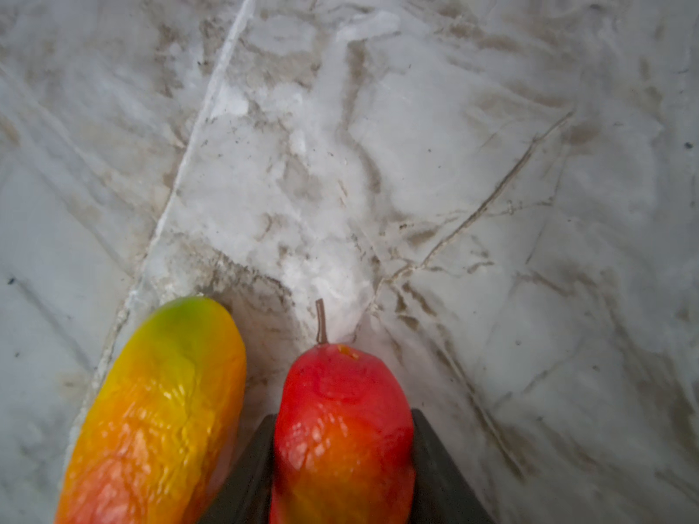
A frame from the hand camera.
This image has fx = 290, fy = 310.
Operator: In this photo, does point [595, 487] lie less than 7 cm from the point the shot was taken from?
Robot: no
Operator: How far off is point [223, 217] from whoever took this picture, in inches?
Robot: 5.0
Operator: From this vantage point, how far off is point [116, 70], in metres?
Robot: 0.138
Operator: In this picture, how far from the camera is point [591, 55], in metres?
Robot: 0.130
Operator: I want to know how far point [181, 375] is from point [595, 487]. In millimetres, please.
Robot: 145
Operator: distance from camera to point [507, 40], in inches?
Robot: 5.2
